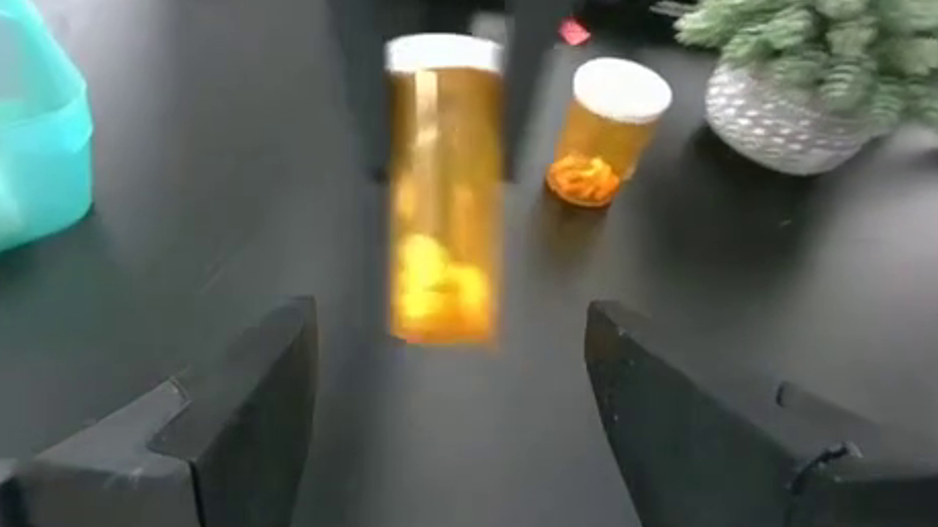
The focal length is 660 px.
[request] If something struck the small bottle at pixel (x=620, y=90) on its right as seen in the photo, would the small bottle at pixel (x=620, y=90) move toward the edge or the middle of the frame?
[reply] The middle.
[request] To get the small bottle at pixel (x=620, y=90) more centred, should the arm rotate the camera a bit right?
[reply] Yes.
